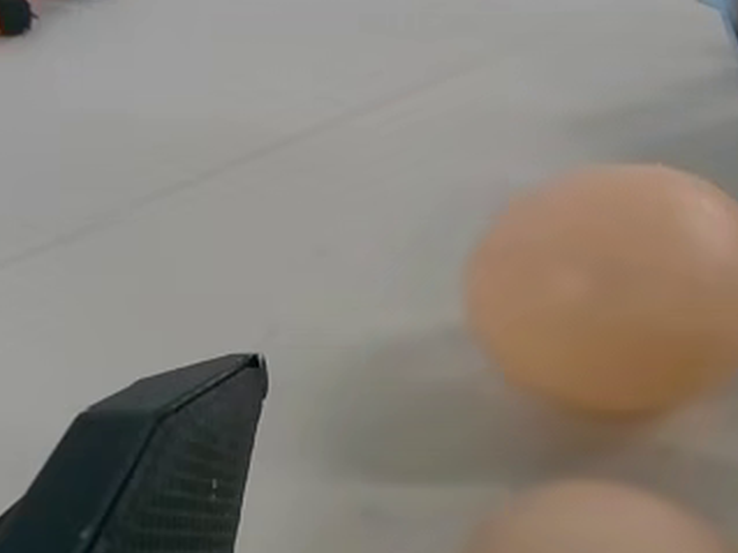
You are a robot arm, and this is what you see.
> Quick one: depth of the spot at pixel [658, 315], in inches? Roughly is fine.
I'd say 5 inches.
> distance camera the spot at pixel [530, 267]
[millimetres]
137 millimetres, roughly.
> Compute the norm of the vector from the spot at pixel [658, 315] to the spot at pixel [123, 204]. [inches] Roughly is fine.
I get 6 inches.
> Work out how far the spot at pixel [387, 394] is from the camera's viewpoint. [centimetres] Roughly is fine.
Around 16 centimetres.
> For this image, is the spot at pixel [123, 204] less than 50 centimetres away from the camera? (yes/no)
yes
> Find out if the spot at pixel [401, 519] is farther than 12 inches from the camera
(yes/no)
no
